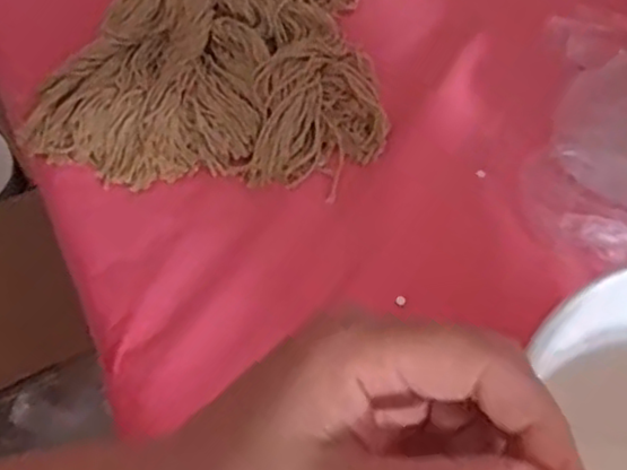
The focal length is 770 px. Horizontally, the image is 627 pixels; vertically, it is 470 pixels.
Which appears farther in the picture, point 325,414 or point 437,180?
point 437,180

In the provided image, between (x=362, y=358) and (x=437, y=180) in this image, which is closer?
(x=362, y=358)

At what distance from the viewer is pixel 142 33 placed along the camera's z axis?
1.561 ft

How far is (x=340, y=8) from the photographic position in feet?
1.827

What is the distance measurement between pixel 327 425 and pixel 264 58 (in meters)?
0.322

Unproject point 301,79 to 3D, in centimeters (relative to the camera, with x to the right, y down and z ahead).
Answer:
(-0.8, -9.5, 47.0)

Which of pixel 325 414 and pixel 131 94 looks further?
pixel 131 94

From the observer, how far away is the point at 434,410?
23.1cm

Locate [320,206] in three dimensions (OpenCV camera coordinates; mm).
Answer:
(4, -17, 452)

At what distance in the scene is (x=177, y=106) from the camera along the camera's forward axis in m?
0.462

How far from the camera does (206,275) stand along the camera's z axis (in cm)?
42.0

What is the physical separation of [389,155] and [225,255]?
0.123 metres

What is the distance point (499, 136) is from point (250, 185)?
161 millimetres

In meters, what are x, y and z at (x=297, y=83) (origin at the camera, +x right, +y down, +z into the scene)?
(-0.010, -0.092, 0.469)

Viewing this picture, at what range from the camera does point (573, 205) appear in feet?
1.473

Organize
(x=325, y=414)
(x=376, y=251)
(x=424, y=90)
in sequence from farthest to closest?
(x=424, y=90) > (x=376, y=251) > (x=325, y=414)

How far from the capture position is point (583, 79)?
19.11 inches

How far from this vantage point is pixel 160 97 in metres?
0.464

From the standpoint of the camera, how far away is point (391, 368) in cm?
19.9

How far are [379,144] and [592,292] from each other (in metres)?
0.229

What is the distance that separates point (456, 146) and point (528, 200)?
5.7 cm

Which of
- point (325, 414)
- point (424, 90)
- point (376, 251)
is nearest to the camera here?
point (325, 414)
